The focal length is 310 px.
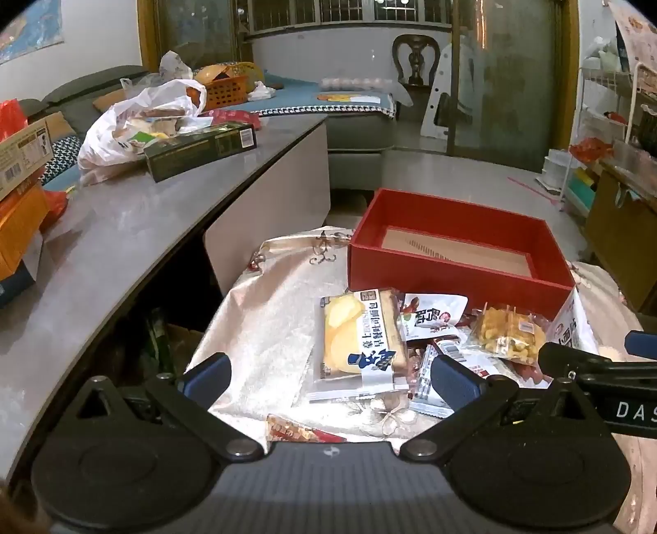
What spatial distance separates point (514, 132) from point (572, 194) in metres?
0.75

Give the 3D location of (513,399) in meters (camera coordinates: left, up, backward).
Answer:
(-0.053, -0.033, -0.073)

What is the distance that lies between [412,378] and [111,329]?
10.28 inches

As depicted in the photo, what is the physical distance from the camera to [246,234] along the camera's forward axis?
0.41 metres

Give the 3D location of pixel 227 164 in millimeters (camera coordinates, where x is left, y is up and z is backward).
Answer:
(158, 184, -424)

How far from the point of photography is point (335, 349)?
28.9 cm

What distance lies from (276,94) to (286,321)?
3.819ft

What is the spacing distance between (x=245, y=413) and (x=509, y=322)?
27.4 cm

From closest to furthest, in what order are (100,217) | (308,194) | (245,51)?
(100,217) < (308,194) < (245,51)

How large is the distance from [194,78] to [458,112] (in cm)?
149.8

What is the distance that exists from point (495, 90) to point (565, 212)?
2.882 ft

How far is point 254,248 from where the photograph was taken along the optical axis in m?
0.44

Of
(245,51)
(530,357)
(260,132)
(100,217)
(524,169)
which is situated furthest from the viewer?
(245,51)

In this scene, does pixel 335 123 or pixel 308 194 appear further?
pixel 335 123

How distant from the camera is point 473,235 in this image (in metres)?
0.45

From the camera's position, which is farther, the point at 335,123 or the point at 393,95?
the point at 393,95

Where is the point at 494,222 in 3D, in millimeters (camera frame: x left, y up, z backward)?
(-255, 99, -422)

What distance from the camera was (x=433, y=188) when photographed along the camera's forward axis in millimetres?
1279

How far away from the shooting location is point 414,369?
0.28m

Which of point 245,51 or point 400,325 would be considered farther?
point 245,51

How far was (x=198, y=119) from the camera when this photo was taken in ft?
1.89

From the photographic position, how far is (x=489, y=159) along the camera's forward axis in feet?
5.37

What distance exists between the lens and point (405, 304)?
1.124ft
